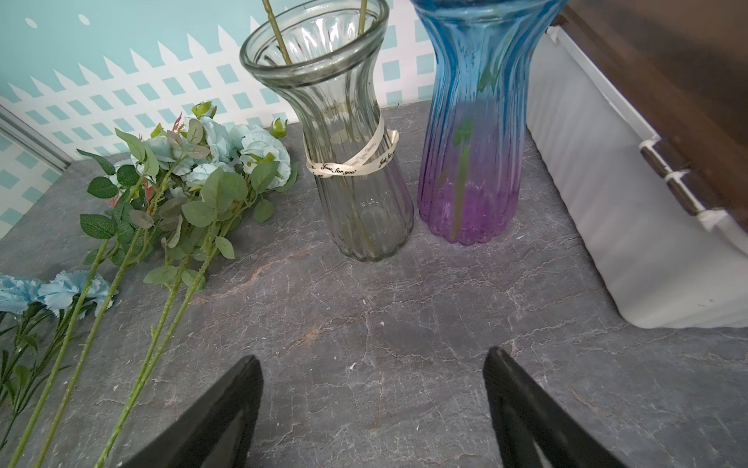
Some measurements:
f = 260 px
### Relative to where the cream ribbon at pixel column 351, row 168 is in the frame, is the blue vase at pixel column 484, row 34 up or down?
Up.

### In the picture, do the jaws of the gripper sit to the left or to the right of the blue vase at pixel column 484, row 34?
Left.

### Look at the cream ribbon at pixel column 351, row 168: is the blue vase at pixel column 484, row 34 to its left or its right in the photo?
Right.

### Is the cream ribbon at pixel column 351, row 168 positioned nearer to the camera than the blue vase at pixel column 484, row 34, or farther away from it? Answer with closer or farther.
Farther.

